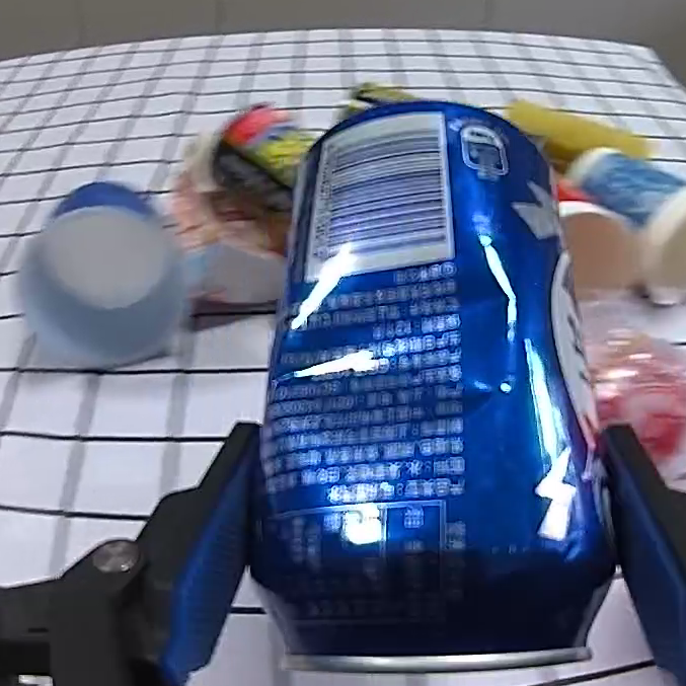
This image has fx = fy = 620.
(1) Across, is the blue can bigger than 4 cm?
Solution: Yes.
(2) Depth to the blue can, please.
Solution: The depth is 7.9 cm.
